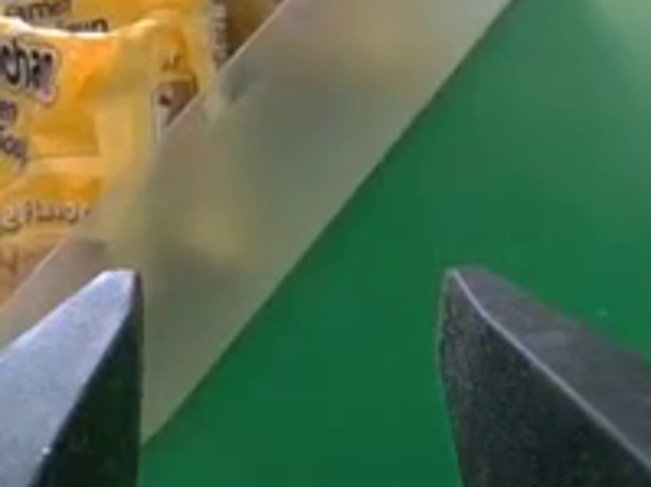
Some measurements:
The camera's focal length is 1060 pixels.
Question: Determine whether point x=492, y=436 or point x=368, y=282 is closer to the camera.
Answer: Point x=492, y=436.

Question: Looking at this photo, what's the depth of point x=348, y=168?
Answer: 0.323 m.

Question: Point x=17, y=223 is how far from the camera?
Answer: 0.298 m.

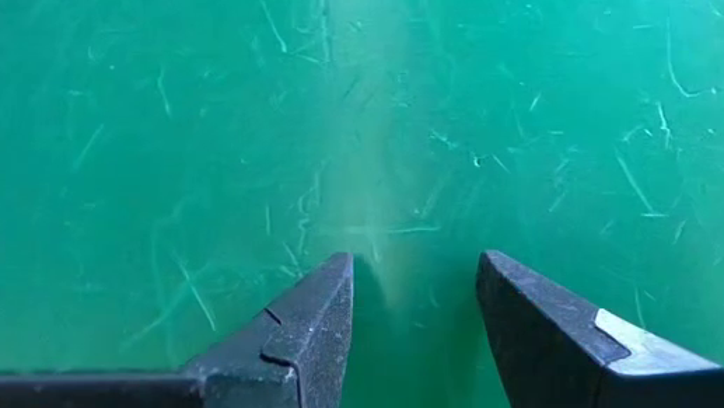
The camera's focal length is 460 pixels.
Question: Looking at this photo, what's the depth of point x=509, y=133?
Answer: 0.117 m.

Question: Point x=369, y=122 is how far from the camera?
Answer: 0.124 m.

